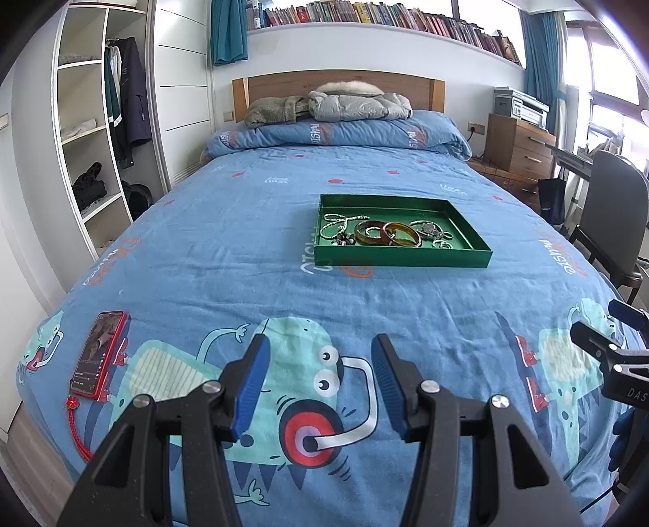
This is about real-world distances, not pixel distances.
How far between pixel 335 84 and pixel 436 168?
84.3 cm

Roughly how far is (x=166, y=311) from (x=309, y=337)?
21.8 cm

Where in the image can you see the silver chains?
[337,222]

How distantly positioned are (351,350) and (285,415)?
0.333 feet

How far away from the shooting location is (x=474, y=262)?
1.166 ft

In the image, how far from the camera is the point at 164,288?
0.354m

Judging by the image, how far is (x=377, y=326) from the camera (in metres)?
0.288

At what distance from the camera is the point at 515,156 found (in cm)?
123.4

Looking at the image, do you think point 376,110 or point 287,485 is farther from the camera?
point 376,110

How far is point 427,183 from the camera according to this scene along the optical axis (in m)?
0.719

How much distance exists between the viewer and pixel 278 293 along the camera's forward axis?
334mm

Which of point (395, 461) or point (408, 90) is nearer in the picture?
point (395, 461)

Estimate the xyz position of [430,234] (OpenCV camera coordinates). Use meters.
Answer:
(0.206, -0.073, 0.435)

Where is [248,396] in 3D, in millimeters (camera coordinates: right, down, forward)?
(-25, 43, 77)

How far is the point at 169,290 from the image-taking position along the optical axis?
347mm

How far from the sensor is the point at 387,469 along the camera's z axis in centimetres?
16.3

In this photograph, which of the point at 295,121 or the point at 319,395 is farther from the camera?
the point at 295,121

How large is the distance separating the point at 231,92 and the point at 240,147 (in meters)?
0.774
